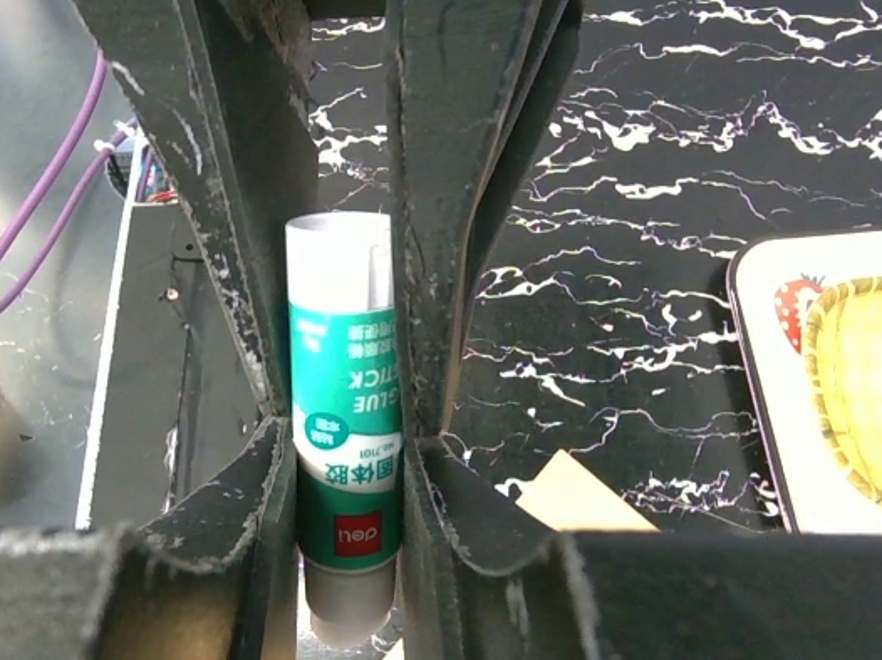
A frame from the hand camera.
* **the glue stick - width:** 18 mm
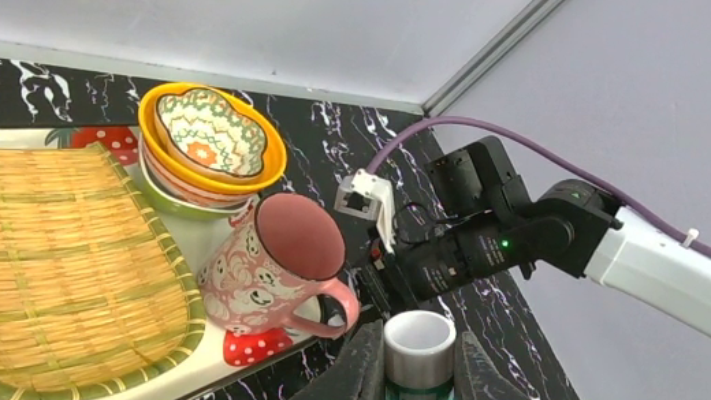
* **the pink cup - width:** 113 mm
